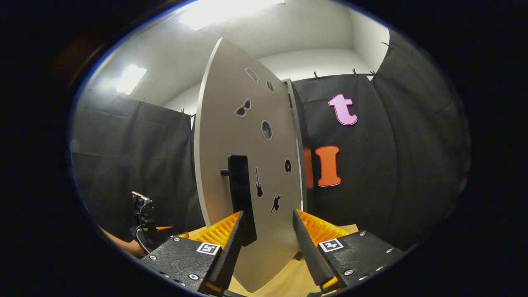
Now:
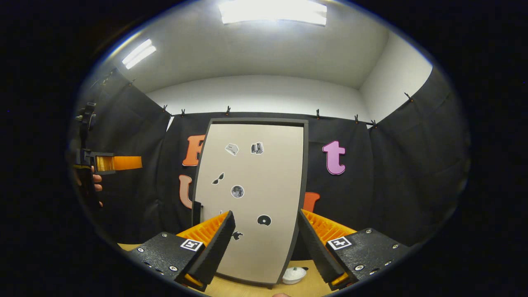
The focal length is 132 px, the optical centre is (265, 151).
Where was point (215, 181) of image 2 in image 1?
hidden
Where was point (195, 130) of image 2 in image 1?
hidden
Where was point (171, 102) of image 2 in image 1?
[187, 105]
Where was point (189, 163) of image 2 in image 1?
hidden
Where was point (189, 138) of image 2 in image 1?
hidden
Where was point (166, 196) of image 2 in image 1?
hidden
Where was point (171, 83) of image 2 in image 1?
[180, 88]
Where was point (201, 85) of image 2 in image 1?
hidden
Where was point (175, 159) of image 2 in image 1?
hidden
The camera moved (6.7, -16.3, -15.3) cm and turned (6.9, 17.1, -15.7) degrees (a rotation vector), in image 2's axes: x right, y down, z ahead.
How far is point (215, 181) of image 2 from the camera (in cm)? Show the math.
Same point in image 1: hidden, so can't triangulate
Estimated depth: about 47.6 cm
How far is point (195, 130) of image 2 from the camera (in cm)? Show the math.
Same point in image 1: hidden, so can't triangulate
Estimated depth: about 101.4 cm
